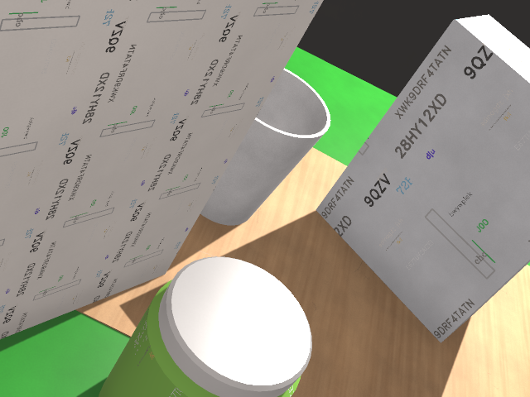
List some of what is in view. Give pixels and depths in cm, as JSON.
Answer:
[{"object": "jar", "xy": [215, 337], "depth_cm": 34.8}]

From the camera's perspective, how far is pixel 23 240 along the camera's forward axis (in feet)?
1.171

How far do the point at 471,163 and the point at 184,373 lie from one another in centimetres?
29.8

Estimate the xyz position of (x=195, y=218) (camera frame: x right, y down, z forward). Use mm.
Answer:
(-46, 14, 476)

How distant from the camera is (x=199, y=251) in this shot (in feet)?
1.794

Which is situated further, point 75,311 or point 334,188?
point 334,188

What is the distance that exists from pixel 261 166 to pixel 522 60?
0.207 m

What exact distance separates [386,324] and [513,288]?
7.48 inches

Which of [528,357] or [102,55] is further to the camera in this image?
[528,357]

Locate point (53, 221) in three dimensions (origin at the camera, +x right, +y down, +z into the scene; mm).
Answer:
(-107, 12, 362)

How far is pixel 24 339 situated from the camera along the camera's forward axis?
43.1 centimetres

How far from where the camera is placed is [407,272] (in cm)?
60.1

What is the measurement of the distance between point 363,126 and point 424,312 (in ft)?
0.870

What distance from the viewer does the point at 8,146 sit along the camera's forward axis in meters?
0.296

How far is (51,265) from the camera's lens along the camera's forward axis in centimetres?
39.5

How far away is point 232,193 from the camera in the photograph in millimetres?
551

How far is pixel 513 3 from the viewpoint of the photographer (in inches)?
40.14
